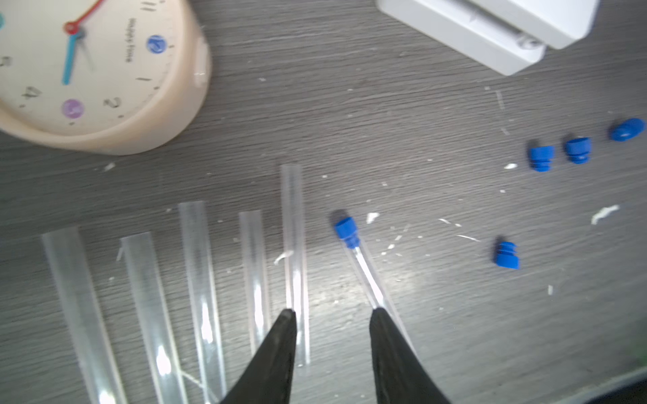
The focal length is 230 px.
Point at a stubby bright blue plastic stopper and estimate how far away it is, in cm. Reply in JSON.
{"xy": [578, 146], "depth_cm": 20.7}
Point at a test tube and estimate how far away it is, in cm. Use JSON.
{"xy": [61, 241], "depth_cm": 15.2}
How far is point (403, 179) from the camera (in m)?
0.191
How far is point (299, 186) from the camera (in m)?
0.177
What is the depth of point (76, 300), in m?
0.153
